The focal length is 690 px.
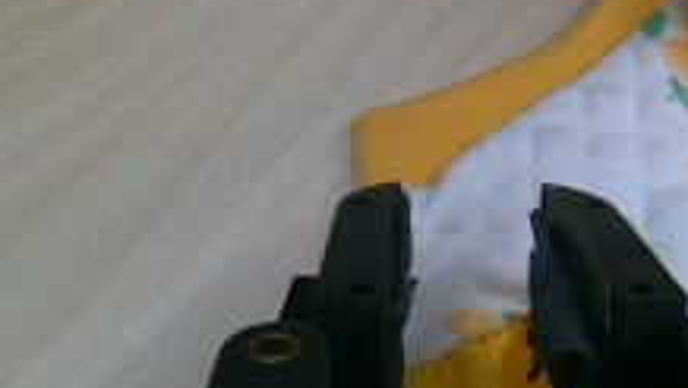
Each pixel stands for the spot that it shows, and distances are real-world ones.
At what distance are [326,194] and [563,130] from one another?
0.06 meters

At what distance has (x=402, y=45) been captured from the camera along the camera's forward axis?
0.564 feet

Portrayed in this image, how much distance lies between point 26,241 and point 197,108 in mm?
47

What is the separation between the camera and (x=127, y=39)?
0.577 feet

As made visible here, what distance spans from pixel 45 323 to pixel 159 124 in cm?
5.0

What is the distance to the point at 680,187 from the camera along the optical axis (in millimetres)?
129

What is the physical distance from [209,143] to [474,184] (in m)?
0.07

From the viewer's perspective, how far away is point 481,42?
0.562 ft

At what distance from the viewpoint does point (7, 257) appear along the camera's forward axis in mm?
154

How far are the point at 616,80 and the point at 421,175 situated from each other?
48 millimetres

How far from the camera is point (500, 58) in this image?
0.17 metres

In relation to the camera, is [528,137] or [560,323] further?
[528,137]

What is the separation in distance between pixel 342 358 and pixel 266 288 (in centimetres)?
7.4

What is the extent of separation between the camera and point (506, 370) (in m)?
0.10

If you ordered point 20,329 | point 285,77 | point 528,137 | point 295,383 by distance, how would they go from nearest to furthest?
1. point 295,383
2. point 528,137
3. point 20,329
4. point 285,77

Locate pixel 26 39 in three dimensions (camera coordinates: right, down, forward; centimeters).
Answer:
(-7.7, -3.8, 17.7)

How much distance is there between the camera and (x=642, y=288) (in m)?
0.07

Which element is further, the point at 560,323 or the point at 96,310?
the point at 96,310

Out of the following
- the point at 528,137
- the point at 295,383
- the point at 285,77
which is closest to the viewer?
the point at 295,383

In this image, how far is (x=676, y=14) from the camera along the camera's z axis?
0.14 metres

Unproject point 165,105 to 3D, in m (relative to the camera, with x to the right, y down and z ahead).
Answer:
(-0.042, -0.021, 0.168)

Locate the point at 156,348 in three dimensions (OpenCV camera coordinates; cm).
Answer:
(-3.8, 3.2, 14.5)

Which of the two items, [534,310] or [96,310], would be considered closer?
[534,310]
